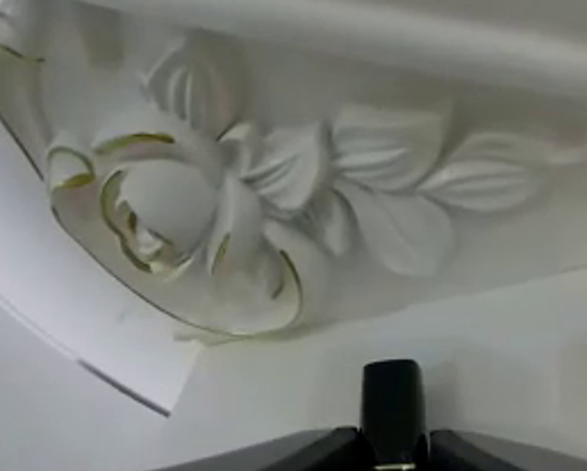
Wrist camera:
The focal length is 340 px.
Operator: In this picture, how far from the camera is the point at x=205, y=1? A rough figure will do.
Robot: I'd estimate 7 centimetres.
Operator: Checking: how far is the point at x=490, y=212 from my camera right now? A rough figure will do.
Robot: 10 centimetres or so.
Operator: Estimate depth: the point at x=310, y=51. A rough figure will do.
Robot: Looks like 8 centimetres.
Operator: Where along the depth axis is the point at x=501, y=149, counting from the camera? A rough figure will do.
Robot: 8 centimetres from the camera.
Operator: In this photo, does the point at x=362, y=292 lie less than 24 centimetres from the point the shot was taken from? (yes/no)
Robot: yes
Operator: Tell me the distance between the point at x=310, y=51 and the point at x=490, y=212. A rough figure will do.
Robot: I'd say 7 centimetres.
